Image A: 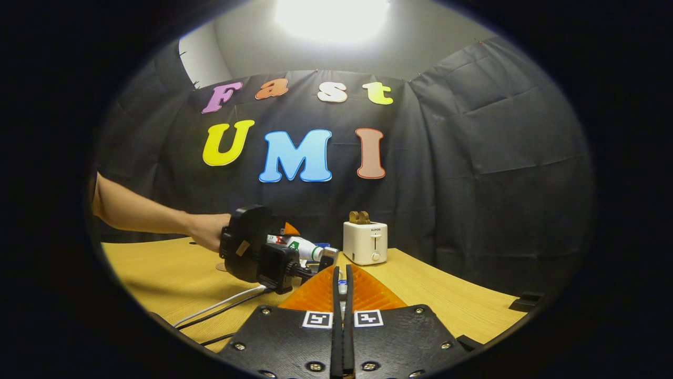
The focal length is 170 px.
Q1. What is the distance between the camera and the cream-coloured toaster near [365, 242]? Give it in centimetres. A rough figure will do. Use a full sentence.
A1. The distance between the lens and the cream-coloured toaster near [365, 242] is 53 centimetres.

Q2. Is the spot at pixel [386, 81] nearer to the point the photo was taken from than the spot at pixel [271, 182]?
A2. no

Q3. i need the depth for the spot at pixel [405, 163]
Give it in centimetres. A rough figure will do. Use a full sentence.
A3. Relative to the camera, the spot at pixel [405, 163] sits at a depth of 81 centimetres.

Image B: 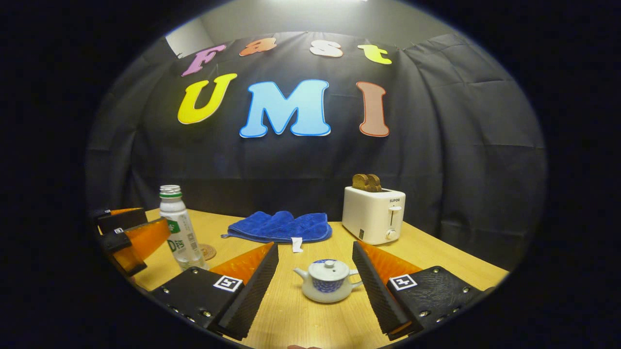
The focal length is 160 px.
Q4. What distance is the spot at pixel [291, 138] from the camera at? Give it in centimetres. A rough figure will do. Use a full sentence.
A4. The picture puts the spot at pixel [291, 138] at a depth of 56 centimetres.

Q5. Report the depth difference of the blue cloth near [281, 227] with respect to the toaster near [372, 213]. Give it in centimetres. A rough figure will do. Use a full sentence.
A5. Along the optical axis, the blue cloth near [281, 227] is offset behind the toaster near [372, 213] by 8 centimetres.

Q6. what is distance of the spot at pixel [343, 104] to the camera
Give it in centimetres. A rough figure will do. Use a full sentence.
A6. Measured from the camera, the spot at pixel [343, 104] is 55 centimetres away.

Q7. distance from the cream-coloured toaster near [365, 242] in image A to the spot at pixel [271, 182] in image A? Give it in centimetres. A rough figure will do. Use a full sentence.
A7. The cream-coloured toaster near [365, 242] in image A and the spot at pixel [271, 182] in image A are 54 centimetres apart.

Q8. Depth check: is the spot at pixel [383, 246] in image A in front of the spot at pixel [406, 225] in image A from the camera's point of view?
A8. yes

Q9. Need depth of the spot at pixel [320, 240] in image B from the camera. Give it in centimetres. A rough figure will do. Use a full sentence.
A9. The camera is separated from the spot at pixel [320, 240] in image B by 37 centimetres.

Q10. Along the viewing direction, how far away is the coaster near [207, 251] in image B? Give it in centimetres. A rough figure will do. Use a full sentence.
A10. The estimated depth of the coaster near [207, 251] in image B from the camera is 27 centimetres.

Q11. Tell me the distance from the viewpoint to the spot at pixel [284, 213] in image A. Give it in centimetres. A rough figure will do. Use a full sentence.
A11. The estimated depth of the spot at pixel [284, 213] in image A from the camera is 76 centimetres.

